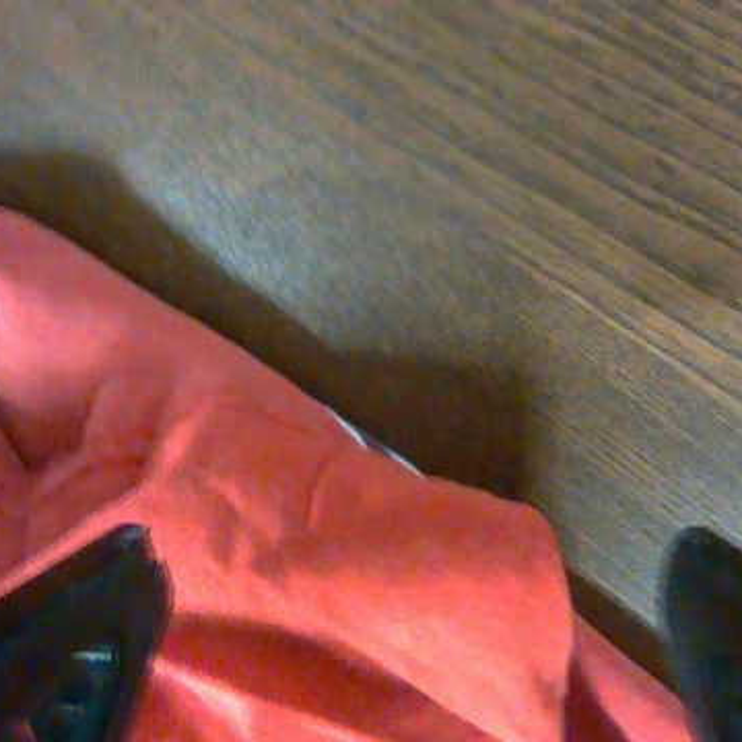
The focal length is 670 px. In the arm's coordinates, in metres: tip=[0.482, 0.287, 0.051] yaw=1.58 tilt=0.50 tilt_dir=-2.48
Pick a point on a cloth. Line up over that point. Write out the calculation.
Cloth: at (38, 413)
Where the gripper would land: (422, 597)
Error right in the picture ≈ -0.095 m
Error up in the picture ≈ 0.022 m
Picture right, in the arm's axes = (cos(yaw), sin(yaw)) = (cos(1.58), sin(1.58)) = (-0.009, 1.000)
Picture up, in the arm's axes = (-sin(yaw), cos(yaw)) = (-1.000, -0.009)
Move = error right × picture right + error up × picture up = -0.095 × (-0.009, 1.000) + 0.022 × (-1.000, -0.009) = (-0.021, -0.095) m
Goal = tip + move = (0.482, 0.287) + (-0.021, -0.095) = (0.461, 0.192) m
Distance to move = √((-0.021)² + (-0.095)²) = 0.097 m
Lined up already (within 0.02 m)? 0.097 ≥ 0.02, so no
